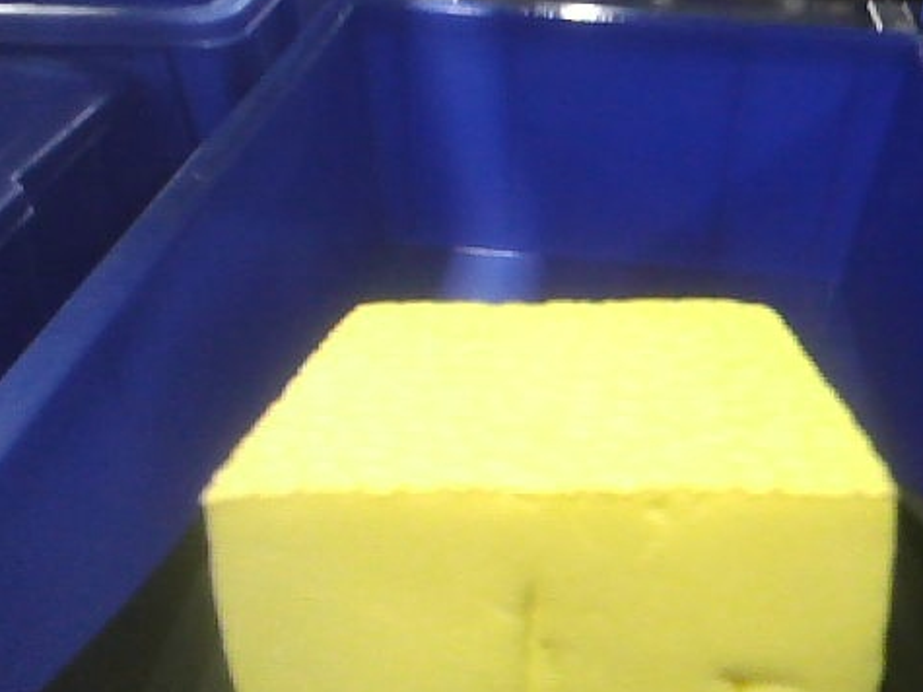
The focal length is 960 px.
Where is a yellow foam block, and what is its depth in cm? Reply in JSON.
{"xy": [550, 537], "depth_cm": 7.5}
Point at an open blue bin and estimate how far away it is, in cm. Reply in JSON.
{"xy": [109, 383], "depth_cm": 32.7}
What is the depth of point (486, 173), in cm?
62.6
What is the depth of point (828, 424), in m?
0.086
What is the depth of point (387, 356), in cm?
9.7
